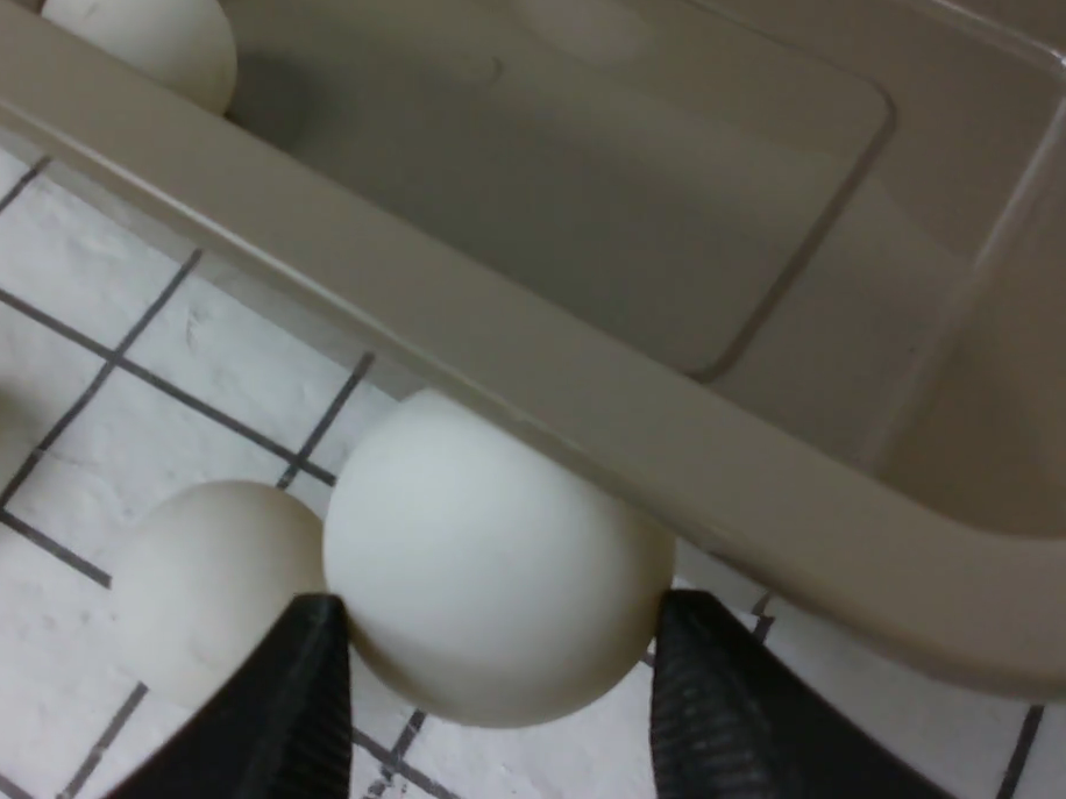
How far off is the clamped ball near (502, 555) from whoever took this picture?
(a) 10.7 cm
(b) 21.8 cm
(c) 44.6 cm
(a) 10.7 cm

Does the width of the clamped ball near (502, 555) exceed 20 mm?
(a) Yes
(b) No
(a) Yes

